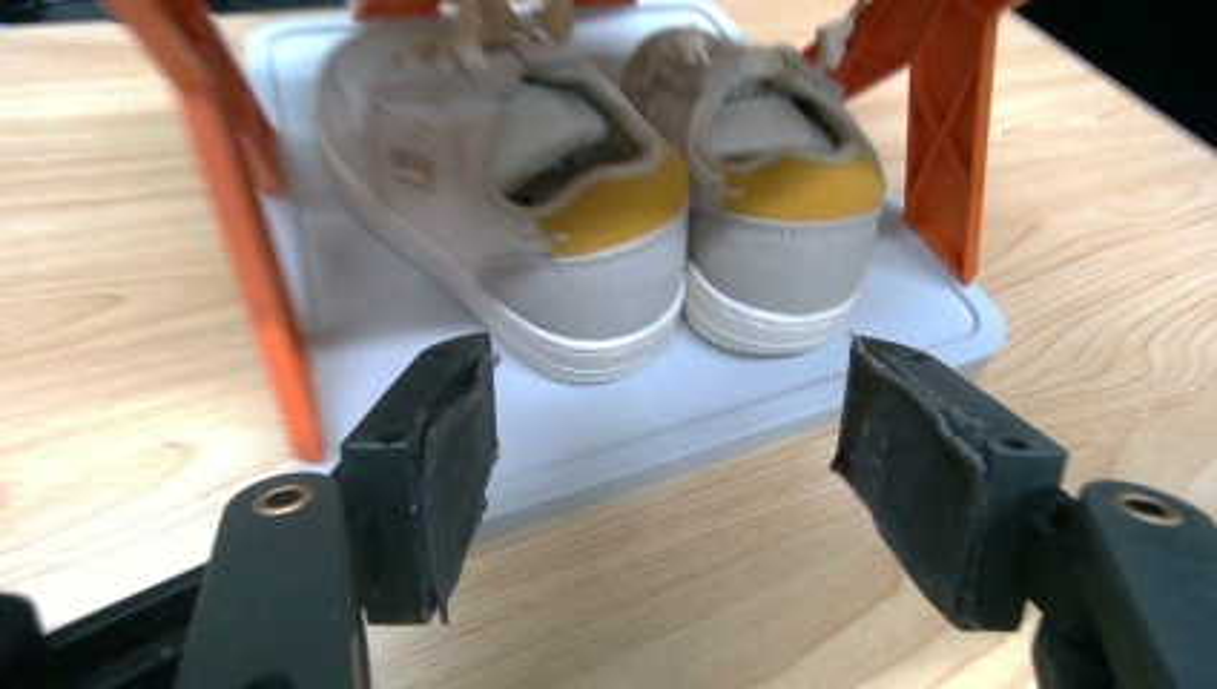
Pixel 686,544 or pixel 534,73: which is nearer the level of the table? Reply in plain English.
Pixel 686,544 is lower.
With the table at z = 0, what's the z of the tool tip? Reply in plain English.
The tips are 7.7 cm up.
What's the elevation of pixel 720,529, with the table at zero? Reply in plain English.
Its height is 0.0 cm.
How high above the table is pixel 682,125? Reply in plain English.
It's 6.2 cm up.
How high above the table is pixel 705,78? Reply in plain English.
It's 7.1 cm up.
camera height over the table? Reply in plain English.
It's 17.1 cm up.
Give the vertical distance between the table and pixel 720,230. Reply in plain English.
It's 5.4 cm up.
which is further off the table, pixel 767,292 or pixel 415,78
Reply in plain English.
Pixel 415,78 is higher.
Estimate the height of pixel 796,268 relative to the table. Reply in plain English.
Its height is 5.1 cm.
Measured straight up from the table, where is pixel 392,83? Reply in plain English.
Its height is 6.0 cm.
